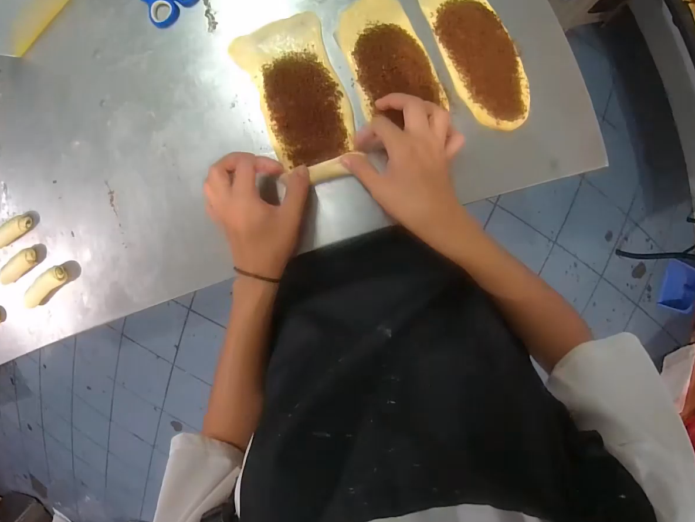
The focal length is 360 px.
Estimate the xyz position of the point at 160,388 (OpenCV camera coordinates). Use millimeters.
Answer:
(-876, 592, 1459)

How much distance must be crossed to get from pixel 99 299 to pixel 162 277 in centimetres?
12.0

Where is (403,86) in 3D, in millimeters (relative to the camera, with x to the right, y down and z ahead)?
(60, -181, 342)

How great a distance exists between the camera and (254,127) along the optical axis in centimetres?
36.8

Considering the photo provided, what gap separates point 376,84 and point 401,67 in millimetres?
34

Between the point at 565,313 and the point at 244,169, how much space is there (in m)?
0.356

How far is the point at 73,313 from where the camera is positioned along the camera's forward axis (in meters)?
0.420

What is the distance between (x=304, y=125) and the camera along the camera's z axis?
0.360m

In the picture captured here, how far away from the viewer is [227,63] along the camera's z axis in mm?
357

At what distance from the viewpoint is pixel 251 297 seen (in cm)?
33.7

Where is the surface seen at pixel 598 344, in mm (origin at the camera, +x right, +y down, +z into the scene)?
(256, 78, 294)

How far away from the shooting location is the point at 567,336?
1.082 feet

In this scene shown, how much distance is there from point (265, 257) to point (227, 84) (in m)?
0.211

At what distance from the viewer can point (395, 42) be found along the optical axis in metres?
0.338

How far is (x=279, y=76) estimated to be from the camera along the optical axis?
35.3 centimetres

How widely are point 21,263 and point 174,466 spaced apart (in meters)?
0.418

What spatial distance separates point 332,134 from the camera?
0.359 m

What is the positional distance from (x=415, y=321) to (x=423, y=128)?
6.76 inches
